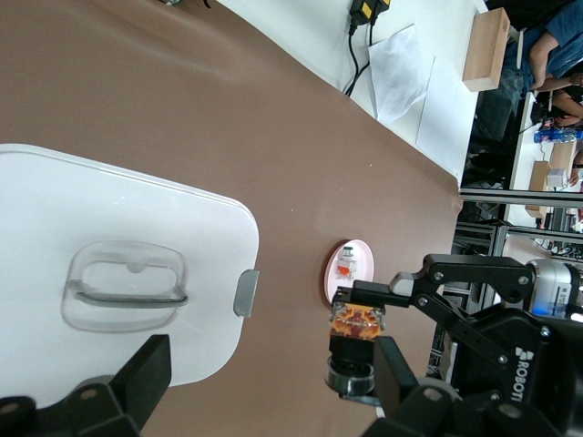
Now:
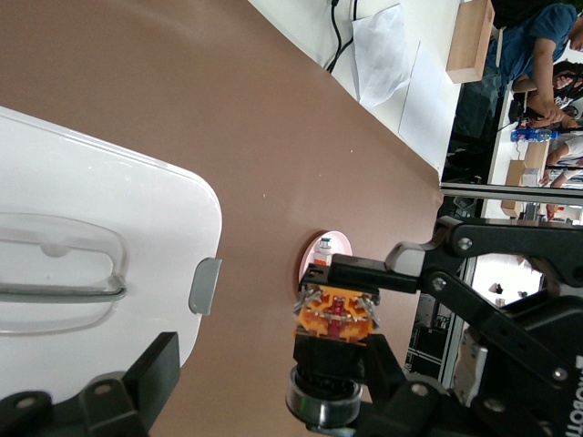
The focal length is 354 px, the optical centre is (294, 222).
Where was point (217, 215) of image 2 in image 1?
[255, 234]
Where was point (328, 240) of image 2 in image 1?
[350, 249]
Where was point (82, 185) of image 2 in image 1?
[154, 217]
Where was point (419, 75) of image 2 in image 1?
[435, 87]
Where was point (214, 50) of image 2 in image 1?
[246, 88]
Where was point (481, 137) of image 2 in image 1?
[504, 139]
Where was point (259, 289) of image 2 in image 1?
[288, 294]
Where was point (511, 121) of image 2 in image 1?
[534, 123]
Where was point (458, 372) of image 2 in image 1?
[442, 359]
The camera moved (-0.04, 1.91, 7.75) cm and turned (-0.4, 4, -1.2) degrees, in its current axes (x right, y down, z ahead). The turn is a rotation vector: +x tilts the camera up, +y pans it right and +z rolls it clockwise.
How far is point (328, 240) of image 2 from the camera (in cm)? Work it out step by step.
In image 1: (350, 249)
Lens distortion: small
Corrected for the turn = (350, 249) rotated by (0.4, -4, 1.2) degrees = (324, 247)
Disparity in y = 247 - 240 = 7 px, too small to triangulate
Estimated depth ≈ 78.9 cm
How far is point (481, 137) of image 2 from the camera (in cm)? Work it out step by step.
In image 1: (504, 139)
Lens distortion: small
Corrected for the turn = (504, 139) rotated by (0.4, -4, 1.2) degrees = (474, 144)
Disparity in x = 474 - 481 = -7 px, too small to triangulate
Estimated depth ≈ 202.6 cm
